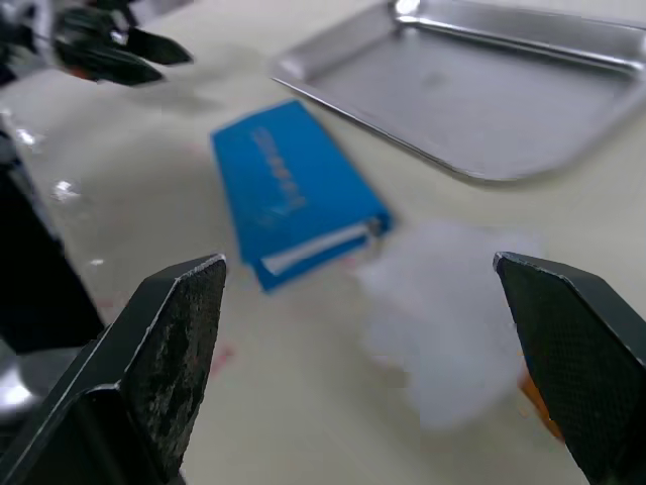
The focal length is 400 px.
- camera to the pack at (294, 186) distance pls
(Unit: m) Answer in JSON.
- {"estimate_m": 0.250}
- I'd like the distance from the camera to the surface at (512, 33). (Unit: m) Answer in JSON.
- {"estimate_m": 0.352}
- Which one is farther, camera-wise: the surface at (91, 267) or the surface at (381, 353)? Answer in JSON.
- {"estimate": "surface at (91, 267)"}
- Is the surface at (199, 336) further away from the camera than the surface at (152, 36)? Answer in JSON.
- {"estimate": false}
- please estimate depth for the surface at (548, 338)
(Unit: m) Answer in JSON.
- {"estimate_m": 0.078}
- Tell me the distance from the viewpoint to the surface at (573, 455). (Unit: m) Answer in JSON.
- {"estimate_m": 0.071}
